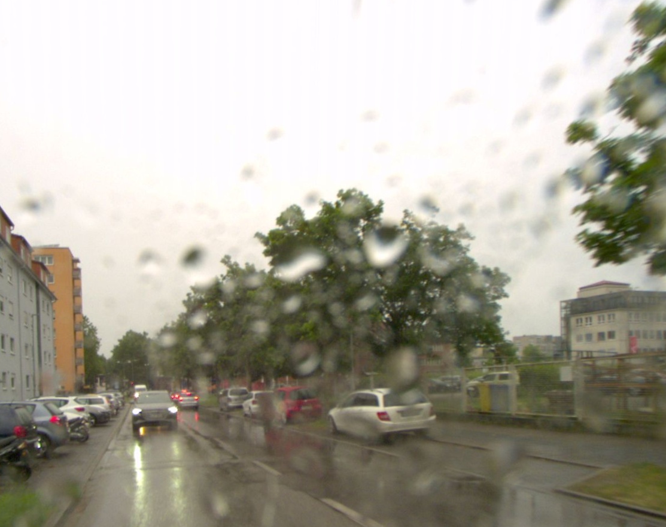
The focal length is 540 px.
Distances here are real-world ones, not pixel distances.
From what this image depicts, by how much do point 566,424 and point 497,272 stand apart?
19123 mm

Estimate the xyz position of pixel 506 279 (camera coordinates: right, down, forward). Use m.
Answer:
(9.05, 1.20, 33.01)

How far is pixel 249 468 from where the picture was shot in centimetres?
1047

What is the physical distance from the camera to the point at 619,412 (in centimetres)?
1596

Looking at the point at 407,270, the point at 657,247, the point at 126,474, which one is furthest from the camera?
the point at 407,270

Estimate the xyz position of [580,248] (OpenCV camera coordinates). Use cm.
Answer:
(343, -9, 906)

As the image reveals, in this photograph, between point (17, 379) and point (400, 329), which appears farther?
point (17, 379)

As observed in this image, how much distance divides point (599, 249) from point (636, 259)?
0.47 m

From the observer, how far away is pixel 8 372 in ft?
115

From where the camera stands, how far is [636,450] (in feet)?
39.7

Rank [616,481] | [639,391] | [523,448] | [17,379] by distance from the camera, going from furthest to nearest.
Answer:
1. [17,379]
2. [639,391]
3. [523,448]
4. [616,481]

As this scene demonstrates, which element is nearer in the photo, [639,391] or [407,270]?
[639,391]

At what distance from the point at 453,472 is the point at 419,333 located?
17068 millimetres

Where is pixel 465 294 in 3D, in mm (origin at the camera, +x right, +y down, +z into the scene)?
(6112, 1732, 28785)

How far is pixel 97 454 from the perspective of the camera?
12.8 metres

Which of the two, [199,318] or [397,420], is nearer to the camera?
[397,420]

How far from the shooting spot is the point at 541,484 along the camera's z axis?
926 cm

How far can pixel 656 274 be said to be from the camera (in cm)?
843

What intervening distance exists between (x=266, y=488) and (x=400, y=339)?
2284cm

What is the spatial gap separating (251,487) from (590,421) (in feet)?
32.8

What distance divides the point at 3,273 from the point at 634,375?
3784 cm

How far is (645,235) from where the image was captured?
8.39 meters

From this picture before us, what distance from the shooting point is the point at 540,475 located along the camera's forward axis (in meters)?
9.90
